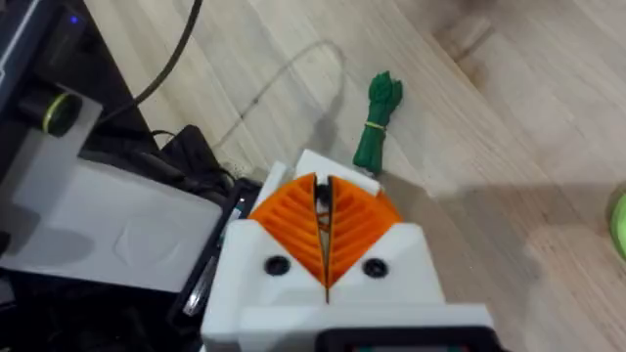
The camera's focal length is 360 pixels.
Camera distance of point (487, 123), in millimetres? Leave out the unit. 342
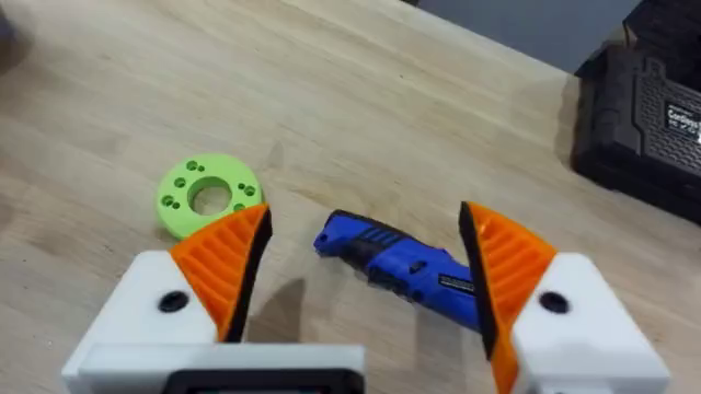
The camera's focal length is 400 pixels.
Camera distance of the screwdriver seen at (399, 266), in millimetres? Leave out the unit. 341
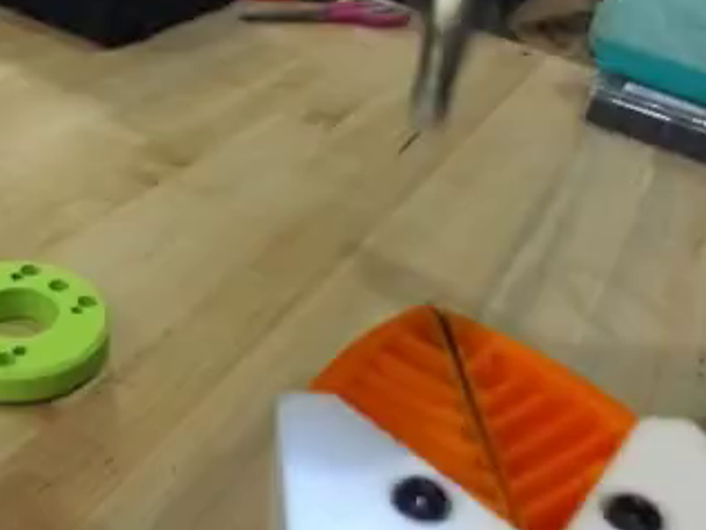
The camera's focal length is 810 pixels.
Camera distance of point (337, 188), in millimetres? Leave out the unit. 596
